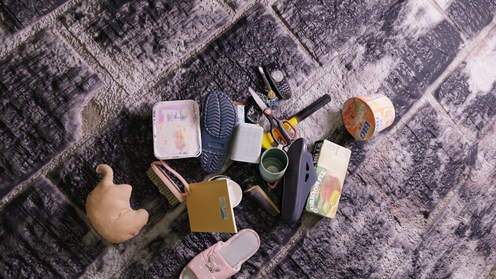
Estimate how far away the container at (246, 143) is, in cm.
109.2
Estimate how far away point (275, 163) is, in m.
1.064
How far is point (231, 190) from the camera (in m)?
0.999
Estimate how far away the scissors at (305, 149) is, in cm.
117.6
